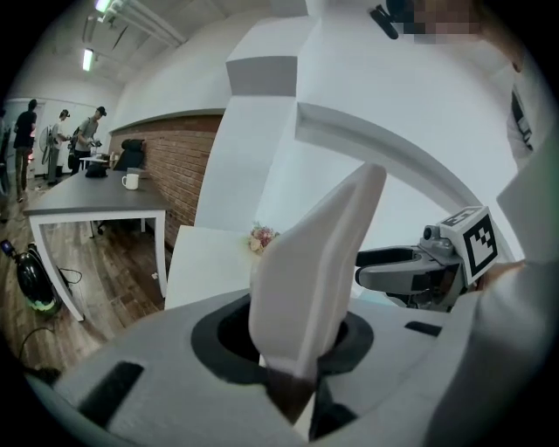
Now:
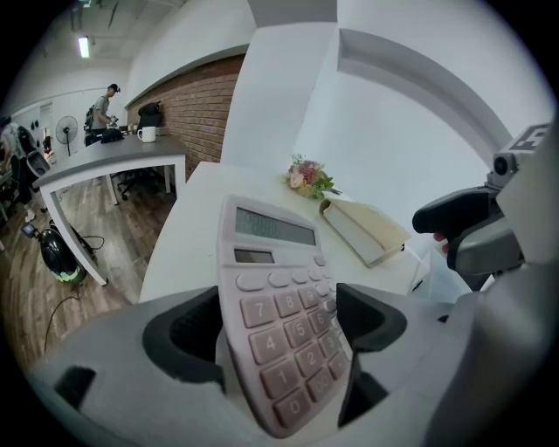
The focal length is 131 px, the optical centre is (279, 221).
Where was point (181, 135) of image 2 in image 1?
[160, 179]
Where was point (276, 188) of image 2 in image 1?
[240, 249]
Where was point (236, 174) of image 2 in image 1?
[210, 239]
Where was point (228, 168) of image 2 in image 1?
[204, 231]
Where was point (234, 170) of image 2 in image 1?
[208, 235]
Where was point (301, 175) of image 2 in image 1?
[259, 240]
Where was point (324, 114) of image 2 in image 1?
[283, 178]
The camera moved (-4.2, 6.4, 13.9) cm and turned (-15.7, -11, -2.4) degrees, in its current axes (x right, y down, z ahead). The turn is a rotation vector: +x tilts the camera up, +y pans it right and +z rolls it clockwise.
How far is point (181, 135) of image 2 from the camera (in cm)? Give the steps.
In image 1: (160, 179)
Lens distortion: too large to triangulate
Depth ≈ 104.0 cm
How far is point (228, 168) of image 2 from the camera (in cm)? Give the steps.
In image 1: (204, 231)
Lens distortion: too large to triangulate
Depth ≈ 38.2 cm
